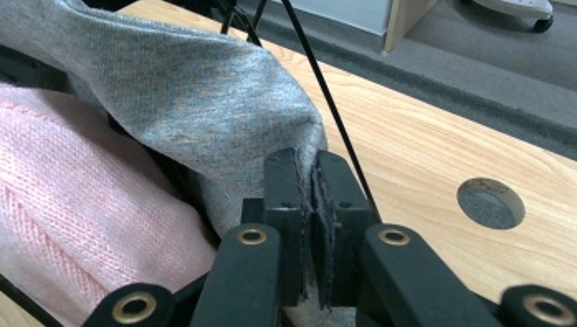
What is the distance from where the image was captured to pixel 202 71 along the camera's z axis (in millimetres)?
96

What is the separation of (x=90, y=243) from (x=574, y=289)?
29.7cm

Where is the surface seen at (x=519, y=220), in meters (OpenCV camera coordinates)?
(0.179, 0.044, 0.287)

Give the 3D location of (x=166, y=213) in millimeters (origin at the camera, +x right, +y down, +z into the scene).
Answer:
(-40, 17, 117)

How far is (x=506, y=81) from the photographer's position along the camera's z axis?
129.5cm

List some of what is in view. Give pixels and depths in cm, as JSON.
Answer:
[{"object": "pink knit", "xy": [28, 175], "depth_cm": 8.8}]

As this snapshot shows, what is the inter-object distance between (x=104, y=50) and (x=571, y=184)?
0.357m

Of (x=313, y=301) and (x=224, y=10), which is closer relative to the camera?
(x=313, y=301)

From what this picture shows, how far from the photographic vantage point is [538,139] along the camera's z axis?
1117 millimetres

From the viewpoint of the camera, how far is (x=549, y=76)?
1302 millimetres

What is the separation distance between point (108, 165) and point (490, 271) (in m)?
0.259

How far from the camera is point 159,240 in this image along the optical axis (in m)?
0.104

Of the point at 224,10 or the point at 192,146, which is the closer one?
the point at 192,146

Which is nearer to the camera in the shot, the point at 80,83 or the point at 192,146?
the point at 192,146

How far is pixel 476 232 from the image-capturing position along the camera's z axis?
28.0 centimetres

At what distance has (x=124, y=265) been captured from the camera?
9.5cm

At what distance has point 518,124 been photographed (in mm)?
1159
